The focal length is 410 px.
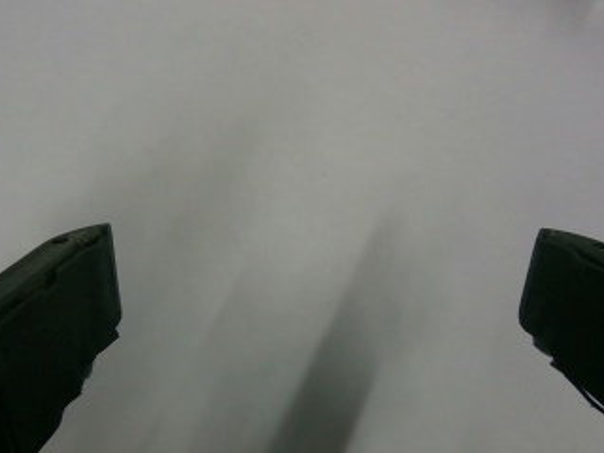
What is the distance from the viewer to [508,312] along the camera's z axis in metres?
0.157

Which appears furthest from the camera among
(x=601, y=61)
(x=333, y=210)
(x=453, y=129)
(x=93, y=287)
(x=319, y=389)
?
(x=601, y=61)

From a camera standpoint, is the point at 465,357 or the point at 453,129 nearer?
the point at 465,357

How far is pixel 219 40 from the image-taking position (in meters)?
0.178

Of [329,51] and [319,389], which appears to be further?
[329,51]

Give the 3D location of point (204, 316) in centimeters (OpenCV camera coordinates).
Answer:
(-3.3, 3.1, 13.8)

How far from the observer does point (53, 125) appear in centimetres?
15.2

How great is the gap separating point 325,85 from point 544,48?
11.5 centimetres

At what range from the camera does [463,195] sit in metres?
0.171

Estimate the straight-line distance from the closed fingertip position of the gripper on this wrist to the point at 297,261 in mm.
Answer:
37

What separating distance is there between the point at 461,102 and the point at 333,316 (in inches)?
4.46

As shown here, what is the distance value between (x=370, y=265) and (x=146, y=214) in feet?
0.277

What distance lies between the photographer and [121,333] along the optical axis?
0.432 feet

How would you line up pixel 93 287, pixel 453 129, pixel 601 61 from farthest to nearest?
pixel 601 61
pixel 453 129
pixel 93 287

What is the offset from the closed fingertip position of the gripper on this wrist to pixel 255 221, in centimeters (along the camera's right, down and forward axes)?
(-2.1, -0.9, 3.8)

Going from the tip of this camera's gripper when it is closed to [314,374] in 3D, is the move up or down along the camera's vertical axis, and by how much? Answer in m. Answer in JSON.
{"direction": "down", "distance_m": 0.042}

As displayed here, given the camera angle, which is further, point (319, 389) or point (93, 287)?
point (319, 389)

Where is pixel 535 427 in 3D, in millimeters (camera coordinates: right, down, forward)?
(80, 69, 144)

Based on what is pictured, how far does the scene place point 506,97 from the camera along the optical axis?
0.192 m

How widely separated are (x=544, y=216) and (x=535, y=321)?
0.102 meters

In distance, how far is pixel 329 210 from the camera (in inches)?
6.24

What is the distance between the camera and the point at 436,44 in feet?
0.642

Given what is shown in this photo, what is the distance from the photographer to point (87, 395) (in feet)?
0.407

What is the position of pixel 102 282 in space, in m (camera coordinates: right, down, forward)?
(-0.040, 0.011, 0.079)

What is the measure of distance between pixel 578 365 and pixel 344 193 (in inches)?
3.88

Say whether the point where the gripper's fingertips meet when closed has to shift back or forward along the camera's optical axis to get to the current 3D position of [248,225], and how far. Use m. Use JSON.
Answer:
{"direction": "forward", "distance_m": 0.037}

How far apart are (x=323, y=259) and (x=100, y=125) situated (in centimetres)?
10.0
